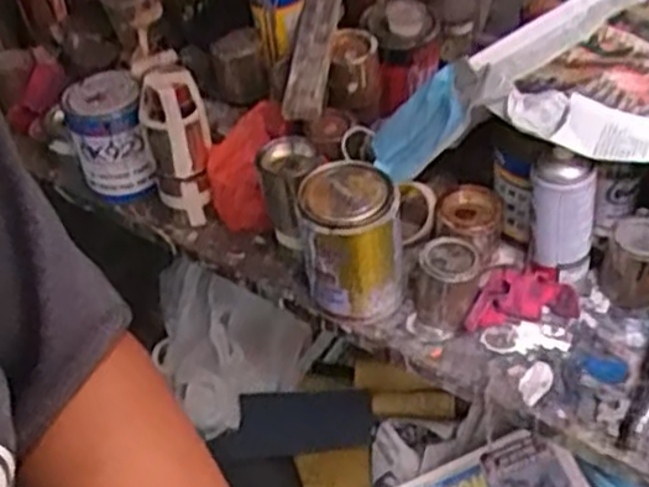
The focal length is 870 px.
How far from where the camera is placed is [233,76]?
1127 millimetres

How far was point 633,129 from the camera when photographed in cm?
85.2

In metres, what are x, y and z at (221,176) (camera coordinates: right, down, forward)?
(-0.122, -0.080, 1.041)

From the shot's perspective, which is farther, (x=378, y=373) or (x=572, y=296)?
(x=378, y=373)

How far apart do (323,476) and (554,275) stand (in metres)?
0.60

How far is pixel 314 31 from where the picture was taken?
3.506 feet

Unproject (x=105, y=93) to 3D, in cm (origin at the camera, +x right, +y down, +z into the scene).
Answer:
(-26.2, -18.0, 105.7)

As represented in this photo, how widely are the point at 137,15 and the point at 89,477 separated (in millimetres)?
883

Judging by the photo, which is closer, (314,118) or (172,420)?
(172,420)

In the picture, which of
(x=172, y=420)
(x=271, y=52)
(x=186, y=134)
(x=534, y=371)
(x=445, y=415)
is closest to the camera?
(x=172, y=420)

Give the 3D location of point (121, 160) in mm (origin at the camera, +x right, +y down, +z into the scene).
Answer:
(-246, -102, 1071)

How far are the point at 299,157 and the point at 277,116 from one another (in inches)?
3.94

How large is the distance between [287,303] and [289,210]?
4.39 inches

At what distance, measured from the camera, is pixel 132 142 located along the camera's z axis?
1.05m

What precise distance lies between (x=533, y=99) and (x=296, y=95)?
0.944 ft

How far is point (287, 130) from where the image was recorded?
101.7cm

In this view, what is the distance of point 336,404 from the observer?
1445 millimetres

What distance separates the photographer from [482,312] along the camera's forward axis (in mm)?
915

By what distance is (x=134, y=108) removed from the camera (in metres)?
1.04

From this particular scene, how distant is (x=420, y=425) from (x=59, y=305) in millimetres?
1051

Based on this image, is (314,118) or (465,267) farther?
(314,118)

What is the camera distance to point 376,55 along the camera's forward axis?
43.22 inches

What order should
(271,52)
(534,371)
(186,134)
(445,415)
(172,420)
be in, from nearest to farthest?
(172,420), (534,371), (186,134), (271,52), (445,415)
